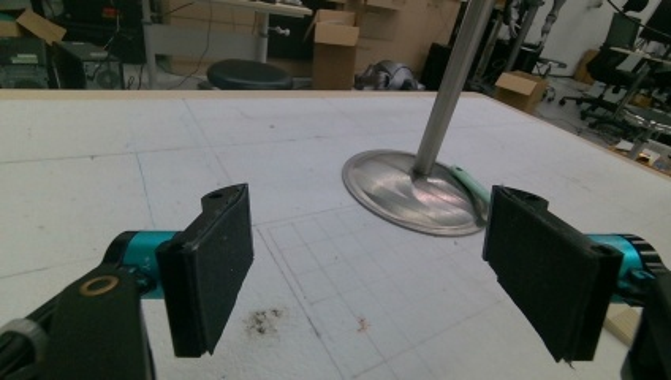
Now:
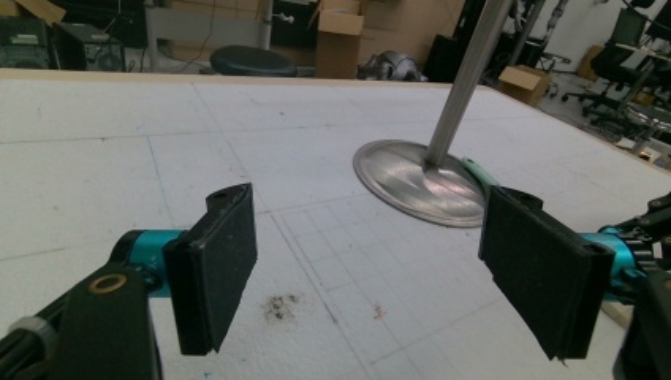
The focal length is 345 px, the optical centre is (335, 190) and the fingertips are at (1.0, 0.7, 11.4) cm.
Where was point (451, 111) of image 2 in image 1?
[438, 118]
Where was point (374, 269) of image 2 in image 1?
[359, 281]
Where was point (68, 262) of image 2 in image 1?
[51, 281]
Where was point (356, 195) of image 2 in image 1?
[344, 206]
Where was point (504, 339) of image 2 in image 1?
[490, 349]
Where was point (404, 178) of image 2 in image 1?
[392, 188]
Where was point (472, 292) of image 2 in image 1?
[458, 302]
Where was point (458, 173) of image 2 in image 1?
[447, 181]
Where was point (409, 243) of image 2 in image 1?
[396, 253]
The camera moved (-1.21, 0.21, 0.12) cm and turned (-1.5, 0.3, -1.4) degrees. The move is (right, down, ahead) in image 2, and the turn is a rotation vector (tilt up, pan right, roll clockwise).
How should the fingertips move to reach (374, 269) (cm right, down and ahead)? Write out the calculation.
Match in image 1: (359, 281)
Lens distortion: small
Without the rotation = (359, 281) rotated by (1.5, -0.3, 1.4) degrees = (355, 272)
Parallax in x = 355 - 374 = -19 px
Pixels from centre = 355 - 335 = 20 px
Depth = (focal length × move right - pixels from centre × move ahead) / parallax = (345 × (-1.21) - 20 × 0.12) / (-19) = (-417.45 - 2.4) / (-19) = -419.85 / (-19) = 22.1 cm
Right of the camera = (x - centre x) × depth / focal length = (374 - 335) × 22.1 / 345 = 2.5 cm
Down from the camera = (y - centre y) × depth / focal length = (269 - 190) × 22.1 / 345 = 5.1 cm
From the fingertips = (right, down, depth) - fingertips = (2.5, 5.1, 22.1) - (1.0, 0.7, 11.4) = (1.5, 4.4, 10.7) cm
Would closing now pinch that exact spot? no
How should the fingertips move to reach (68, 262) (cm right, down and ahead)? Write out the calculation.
Match in image 1: (51, 281)
Lens distortion: small
Without the rotation = (51, 281) rotated by (1.5, -0.3, 1.4) degrees = (48, 265)
Parallax in x = 48 - 68 = -20 px
Pixels from centre = 48 - 335 = -287 px
Depth = (focal length × move right - pixels from centre × move ahead) / parallax = (345 × (-1.21) - (-287) × 0.12) / (-20) = (-417.45 - (-34.44)) / (-20) = -383.01 / (-20) = 19.2 cm
Right of the camera ≈ -15.1 cm
Down from the camera ≈ 4.0 cm
From the fingertips = (right, down, depth) - fingertips = (-15.1, 4.0, 19.2) - (1.0, 0.7, 11.4) = (-16.1, 3.3, 7.8) cm
Would closing now pinch that exact spot? no
